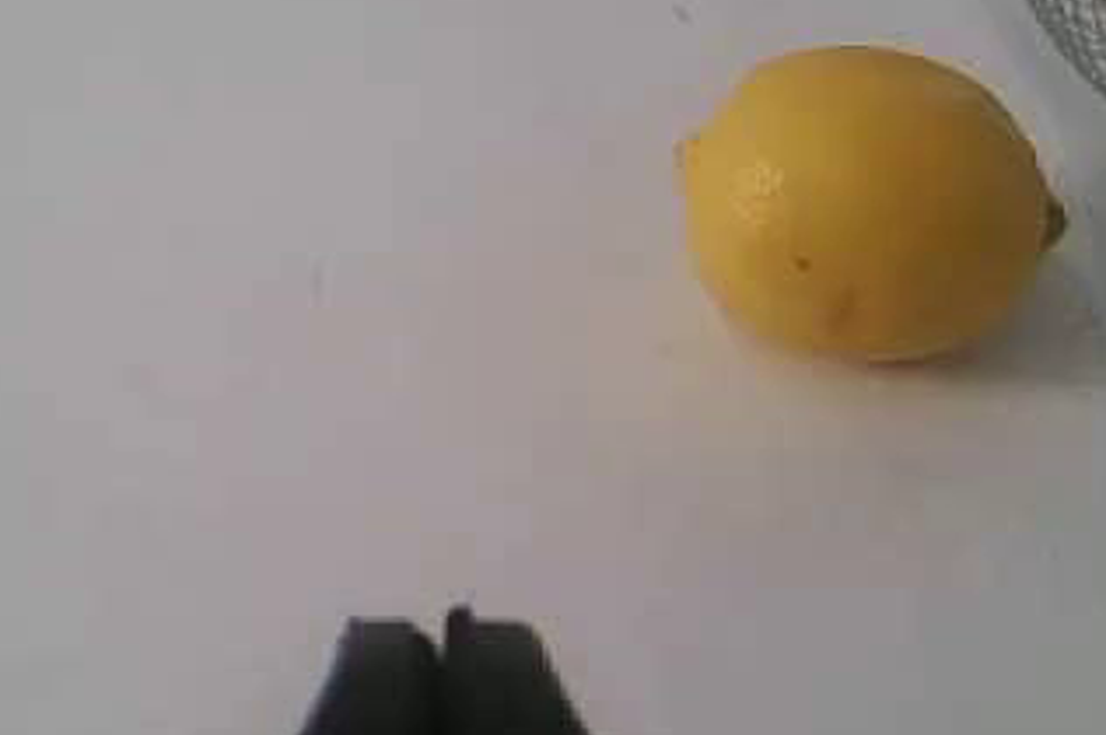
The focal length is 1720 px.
Operator: Before the grasp: does the lemon at pixel (869, 201) fit within a 6.1 inches grip aperture? True or false?
Robot: True
Operator: How far back from the lens is the lemon at pixel (869, 201)?
Robot: About 11.0 inches
